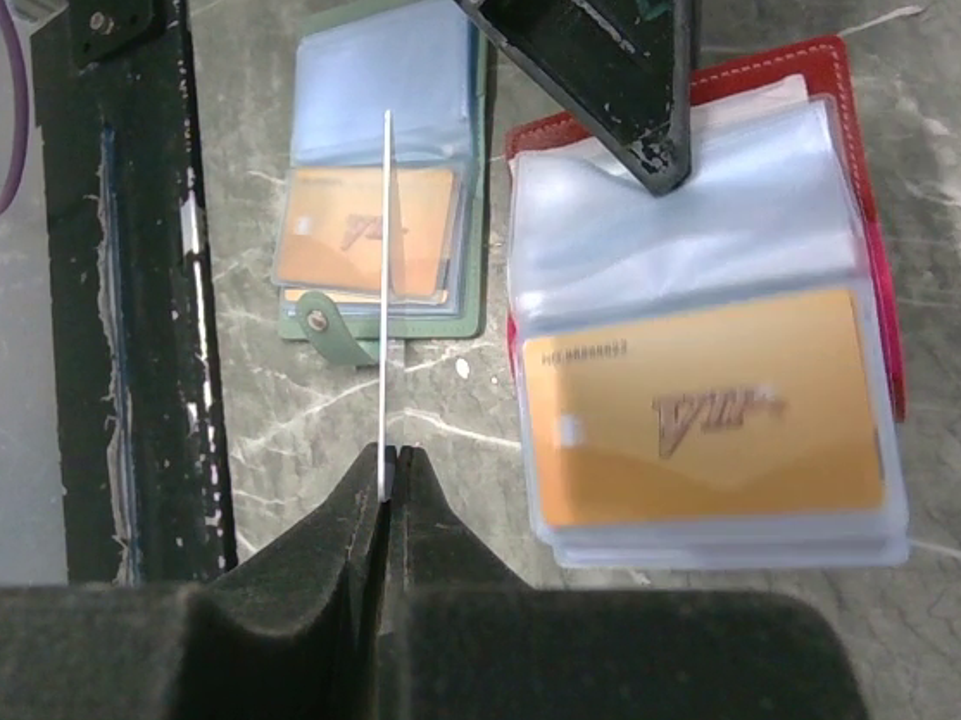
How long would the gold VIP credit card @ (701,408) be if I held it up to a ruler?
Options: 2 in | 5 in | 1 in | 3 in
3 in

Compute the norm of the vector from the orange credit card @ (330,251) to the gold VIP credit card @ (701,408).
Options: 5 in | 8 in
8 in

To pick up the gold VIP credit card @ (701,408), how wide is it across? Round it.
2 in.

